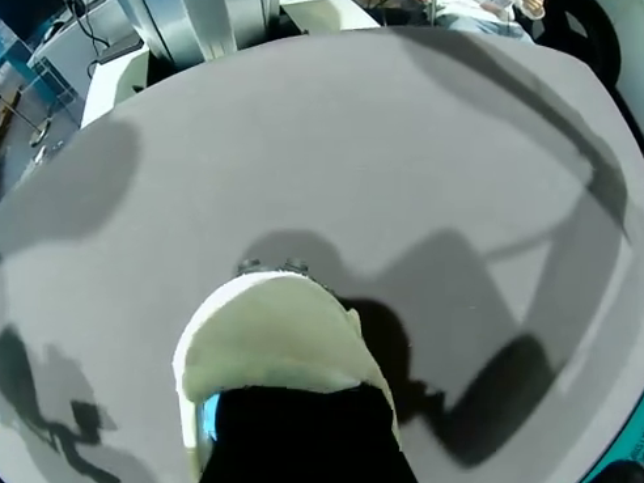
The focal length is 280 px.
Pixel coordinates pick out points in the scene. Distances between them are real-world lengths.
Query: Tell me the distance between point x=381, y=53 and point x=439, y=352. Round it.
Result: 0.28 metres
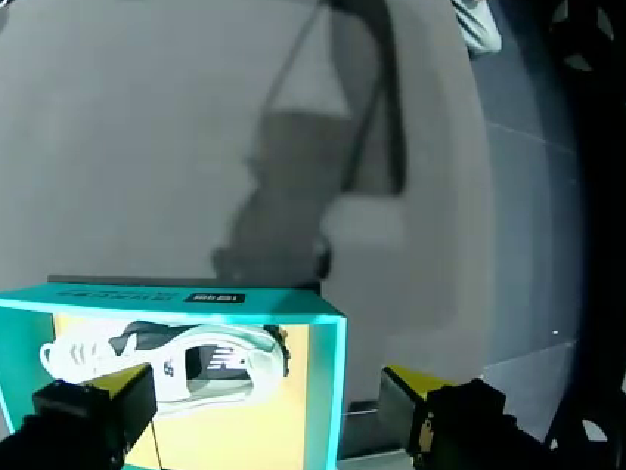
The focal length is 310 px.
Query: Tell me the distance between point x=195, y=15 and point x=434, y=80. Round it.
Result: 0.37 metres
